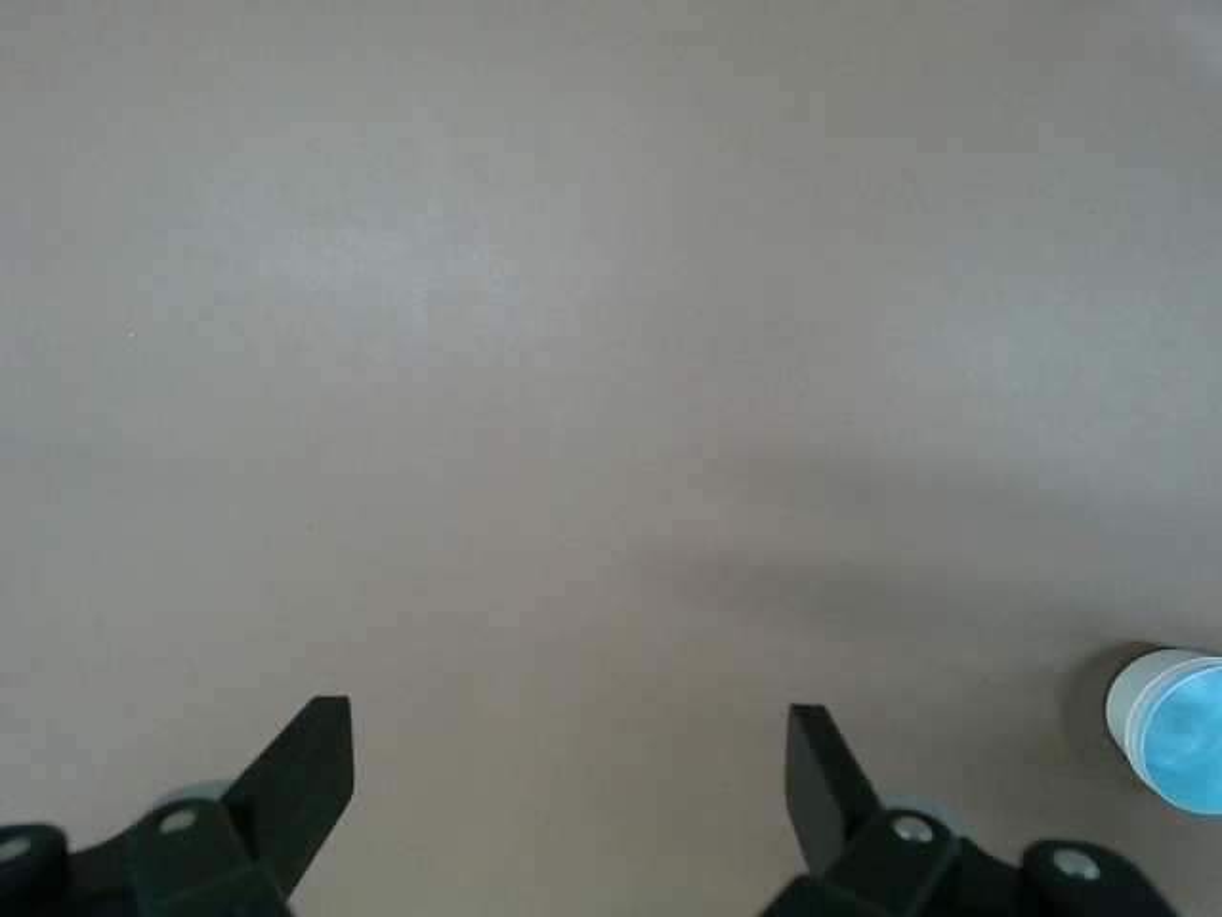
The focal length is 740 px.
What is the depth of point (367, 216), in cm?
56.4
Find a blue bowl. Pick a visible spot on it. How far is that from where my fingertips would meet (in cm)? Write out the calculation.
Where the fingertips would meet: at (570, 746), depth ≈ 16.4 cm
Blue bowl: at (1175, 728), depth ≈ 54.4 cm
Ahead = object depth − fingertip depth = 54.4 − 16.4 = 38.0 cm
Right of the fingertips ≈ 42.4 cm
Down from the fingertips ≈ 13.2 cm
Distance = √(ahead² + right² + down²) = √(38.0² + 42.4² + 13.2²) = 58.4 cm
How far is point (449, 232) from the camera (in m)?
0.564
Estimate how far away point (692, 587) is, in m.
0.602
